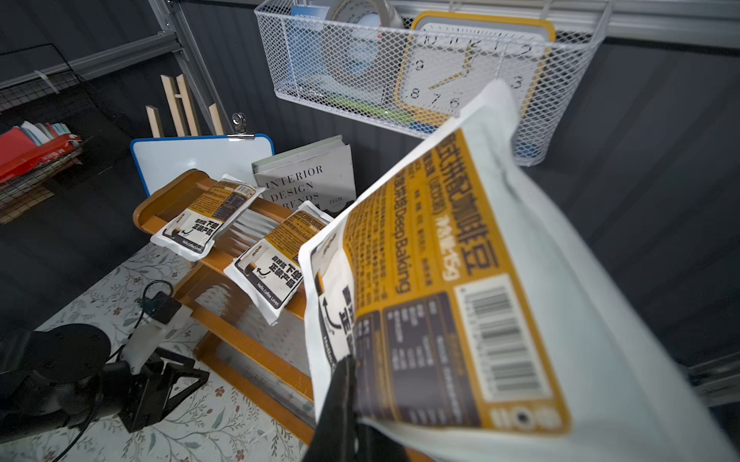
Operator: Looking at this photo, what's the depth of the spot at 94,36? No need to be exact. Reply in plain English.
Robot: It's roughly 523 millimeters from the lens.
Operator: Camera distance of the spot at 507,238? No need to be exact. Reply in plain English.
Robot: Close to 66 millimeters.
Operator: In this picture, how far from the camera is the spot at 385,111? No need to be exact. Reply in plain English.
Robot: Looks like 346 millimeters.
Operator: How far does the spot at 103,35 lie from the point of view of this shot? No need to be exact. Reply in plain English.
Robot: Looks like 532 millimeters.
